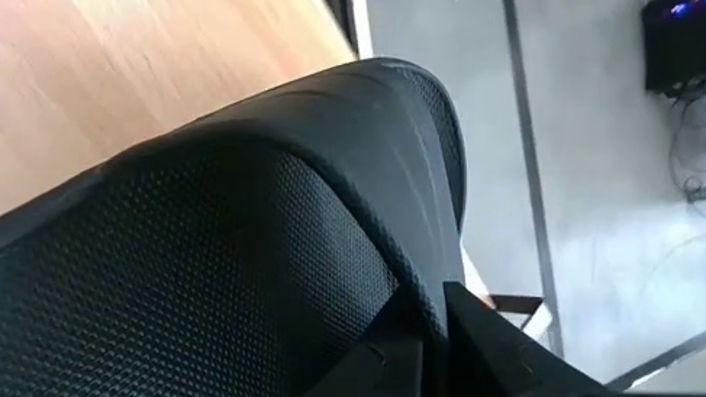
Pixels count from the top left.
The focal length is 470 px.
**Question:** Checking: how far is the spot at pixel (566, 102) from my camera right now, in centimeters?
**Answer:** 196 centimeters

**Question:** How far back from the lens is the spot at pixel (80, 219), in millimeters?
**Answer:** 97 millimeters

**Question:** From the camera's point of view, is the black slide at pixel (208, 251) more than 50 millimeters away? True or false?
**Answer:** true

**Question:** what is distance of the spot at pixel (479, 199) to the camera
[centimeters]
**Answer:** 165 centimeters

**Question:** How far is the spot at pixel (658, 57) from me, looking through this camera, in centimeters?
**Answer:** 237 centimeters

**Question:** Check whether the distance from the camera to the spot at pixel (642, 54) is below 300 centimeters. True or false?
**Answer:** true

